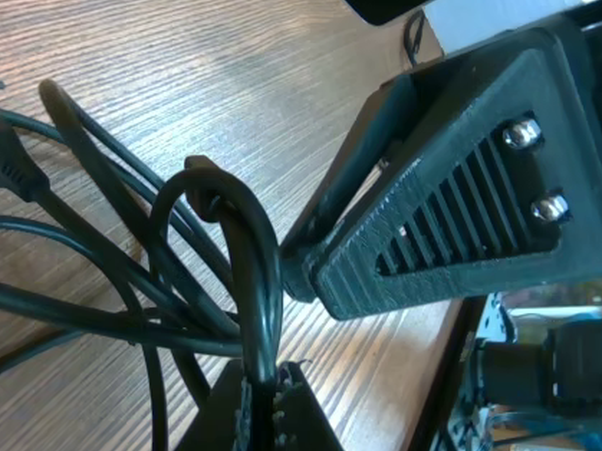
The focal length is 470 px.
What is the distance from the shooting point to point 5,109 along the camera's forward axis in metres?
0.186

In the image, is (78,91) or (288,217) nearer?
(78,91)

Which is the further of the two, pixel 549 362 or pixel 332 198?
pixel 549 362

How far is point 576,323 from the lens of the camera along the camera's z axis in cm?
42.9

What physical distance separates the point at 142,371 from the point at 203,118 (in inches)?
5.80

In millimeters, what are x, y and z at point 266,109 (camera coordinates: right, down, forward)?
(-25, -81, 325)

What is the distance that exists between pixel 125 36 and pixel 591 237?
0.753 ft

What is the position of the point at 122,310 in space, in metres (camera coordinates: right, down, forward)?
(-0.086, 0.041, 0.218)

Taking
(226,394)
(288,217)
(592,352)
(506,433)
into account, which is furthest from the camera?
(506,433)

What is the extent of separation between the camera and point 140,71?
0.805 feet

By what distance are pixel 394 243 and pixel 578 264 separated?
0.049 m

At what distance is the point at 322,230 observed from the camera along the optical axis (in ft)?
0.451

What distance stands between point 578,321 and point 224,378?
0.439 m

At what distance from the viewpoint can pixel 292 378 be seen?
0.083 meters

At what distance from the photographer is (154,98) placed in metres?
0.251

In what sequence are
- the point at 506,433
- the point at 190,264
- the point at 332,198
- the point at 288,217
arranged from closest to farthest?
the point at 332,198, the point at 190,264, the point at 288,217, the point at 506,433

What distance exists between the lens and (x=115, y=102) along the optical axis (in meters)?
0.231

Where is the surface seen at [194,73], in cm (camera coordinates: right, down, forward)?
(-6.5, -9.2, 27.6)

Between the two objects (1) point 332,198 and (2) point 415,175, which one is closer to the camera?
(2) point 415,175

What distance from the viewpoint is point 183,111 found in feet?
0.871

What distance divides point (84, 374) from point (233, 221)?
0.473ft

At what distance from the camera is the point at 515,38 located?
0.378 ft

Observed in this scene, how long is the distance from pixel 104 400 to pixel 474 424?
0.370m
